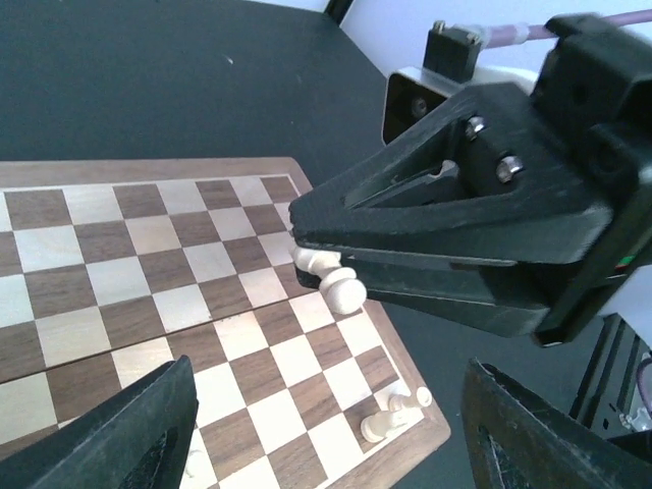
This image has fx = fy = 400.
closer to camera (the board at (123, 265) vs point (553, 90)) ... point (553, 90)
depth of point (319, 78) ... 57.7 cm
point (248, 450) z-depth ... 22.8 cm
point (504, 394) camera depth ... 7.3 cm
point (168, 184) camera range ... 30.7 cm
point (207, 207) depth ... 31.3 cm
